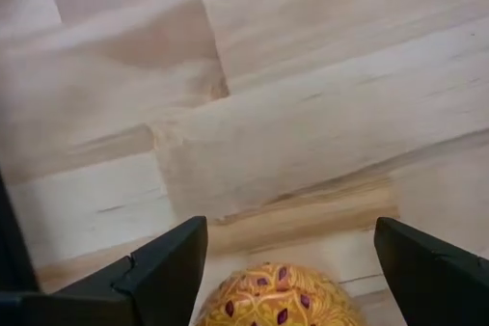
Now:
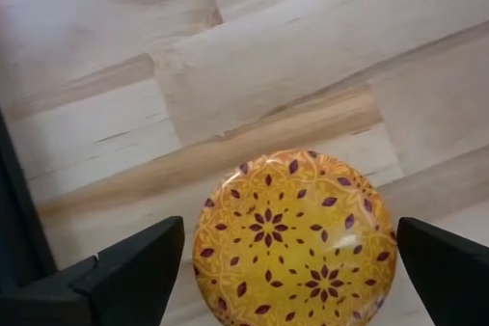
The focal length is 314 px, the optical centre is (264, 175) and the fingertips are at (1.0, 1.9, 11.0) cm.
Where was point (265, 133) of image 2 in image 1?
[268, 221]
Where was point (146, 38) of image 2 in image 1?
[145, 107]
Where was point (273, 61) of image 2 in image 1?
[282, 142]
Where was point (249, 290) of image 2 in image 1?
out of view
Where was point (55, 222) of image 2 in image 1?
[54, 287]
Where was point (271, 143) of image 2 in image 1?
[274, 232]
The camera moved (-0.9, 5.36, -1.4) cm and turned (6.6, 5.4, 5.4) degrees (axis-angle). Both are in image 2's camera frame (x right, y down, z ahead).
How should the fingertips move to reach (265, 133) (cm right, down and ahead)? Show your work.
In image 1: (268, 221)
Lens distortion: small
Without the rotation = (268, 221) rotated by (-6.6, -5.4, -5.4) degrees = (244, 260)
Parallax in y = 260 - 133 = 127 px
Pixels from centre = 260 - 175 = 85 px
Depth = (focal length · move down - pixels from centre · move ahead) / parallax = (314 · 5.36 - 85 · (-1.4)) / 127 = (1683.04 - (-119)) / 127 = 1802.04 / 127 = 14.2 cm
Right of the camera = (x - centre x) · depth / focal length = (265 - 264) · 14.2 / 314 = 0.0 cm
Down from the camera = (y - centre y) · depth / focal length = (133 - 175) · 14.2 / 314 = -1.9 cm
From the fingertips = (right, down, depth) - fingertips = (0.0, -1.9, 14.2) - (1.0, 1.9, 11.0) = (-1.0, -3.8, 3.2) cm
Between the fingers? no
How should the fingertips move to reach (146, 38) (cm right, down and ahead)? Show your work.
In image 1: (145, 107)
Lens distortion: small
Without the rotation = (145, 107) rotated by (-6.6, -5.4, -5.4) degrees = (108, 155)
Parallax in y = 155 - 38 = 117 px
Pixels from centre = 155 - 175 = -20 px
Depth = (focal length · move down - pixels from centre · move ahead) / parallax = (314 · 5.36 - (-20) · (-1.4)) / 117 = (1683.04 - 28) / 117 = 1655.04 / 117 = 14.1 cm
Right of the camera = (x - centre x) · depth / focal length = (146 - 264) · 14.1 / 314 = -5.3 cm
Down from the camera = (y - centre y) · depth / focal length = (38 - 175) · 14.1 / 314 = -6.2 cm
From the fingertips = (right, down, depth) - fingertips = (-5.3, -6.2, 14.1) - (1.0, 1.9, 11.0) = (-6.3, -8.1, 3.1) cm
Between the fingers? no
